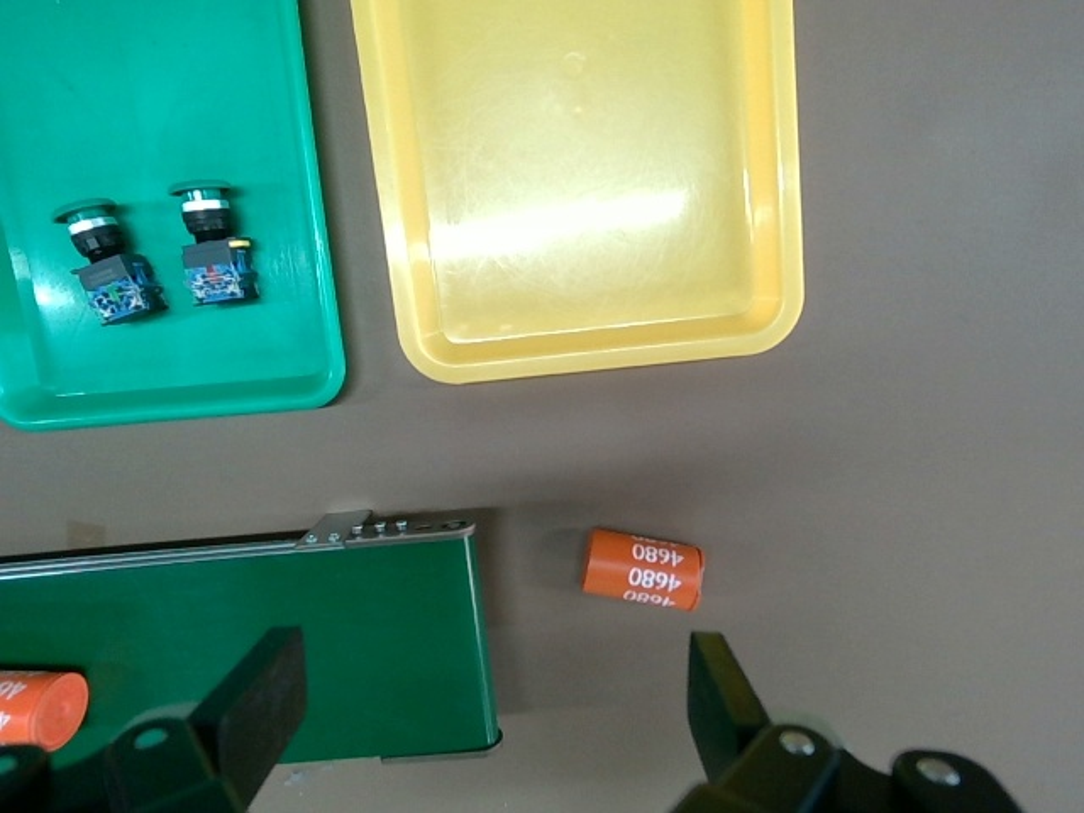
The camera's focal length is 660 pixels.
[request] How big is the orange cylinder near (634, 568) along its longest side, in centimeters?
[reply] Roughly 7.9 centimeters at its longest.
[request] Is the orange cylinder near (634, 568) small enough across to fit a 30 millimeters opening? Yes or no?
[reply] no
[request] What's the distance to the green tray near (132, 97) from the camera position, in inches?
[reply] Around 17.1 inches.
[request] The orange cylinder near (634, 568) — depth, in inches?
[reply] About 17.5 inches.
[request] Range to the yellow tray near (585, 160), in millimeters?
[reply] Maybe 432 millimeters.
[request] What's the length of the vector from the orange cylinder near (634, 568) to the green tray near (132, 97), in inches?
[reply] Somewhere around 18.2 inches.
